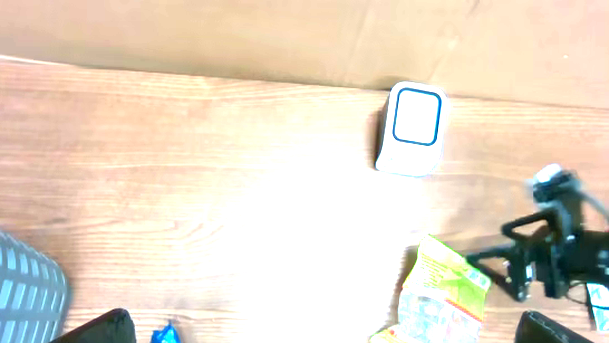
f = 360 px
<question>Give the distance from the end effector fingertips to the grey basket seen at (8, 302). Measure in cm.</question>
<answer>Roughly 36.8 cm</answer>
